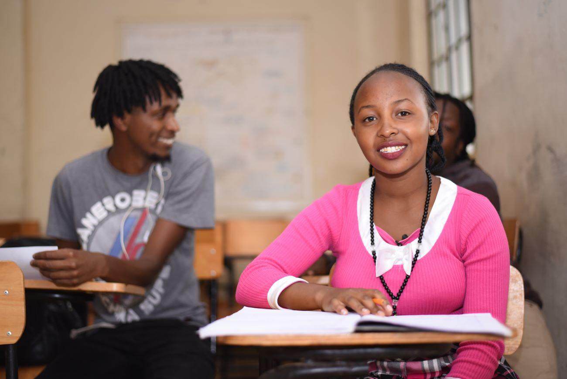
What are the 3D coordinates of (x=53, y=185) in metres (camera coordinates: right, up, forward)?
(-0.86, 0.01, 2.08)

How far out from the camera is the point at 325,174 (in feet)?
17.0

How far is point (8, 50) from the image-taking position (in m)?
5.07

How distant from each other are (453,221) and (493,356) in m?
0.31

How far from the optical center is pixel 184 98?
5.14m

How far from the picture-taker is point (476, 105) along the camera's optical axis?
3.04 metres

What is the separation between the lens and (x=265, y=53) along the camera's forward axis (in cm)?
522

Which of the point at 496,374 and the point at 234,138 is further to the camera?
the point at 234,138

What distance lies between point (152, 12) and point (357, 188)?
433 cm

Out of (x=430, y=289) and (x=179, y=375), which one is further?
(x=179, y=375)

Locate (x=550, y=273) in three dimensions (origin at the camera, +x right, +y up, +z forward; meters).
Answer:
(1.01, -0.32, 2.12)

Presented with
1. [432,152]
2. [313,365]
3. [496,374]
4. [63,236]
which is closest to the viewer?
[313,365]

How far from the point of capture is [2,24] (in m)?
5.08

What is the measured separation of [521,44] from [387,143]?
4.43 feet

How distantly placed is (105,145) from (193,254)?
3.37m

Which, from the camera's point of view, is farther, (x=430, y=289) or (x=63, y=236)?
(x=63, y=236)

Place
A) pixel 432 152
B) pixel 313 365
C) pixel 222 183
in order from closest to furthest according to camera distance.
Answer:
pixel 313 365, pixel 432 152, pixel 222 183

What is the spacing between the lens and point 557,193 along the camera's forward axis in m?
2.04

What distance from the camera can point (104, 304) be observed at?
1.95m

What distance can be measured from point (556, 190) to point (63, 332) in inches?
74.5

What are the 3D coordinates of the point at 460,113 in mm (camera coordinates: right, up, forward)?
(778, 334, 2459)

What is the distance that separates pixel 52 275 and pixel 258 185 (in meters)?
3.68

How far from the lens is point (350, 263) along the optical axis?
1.36 m
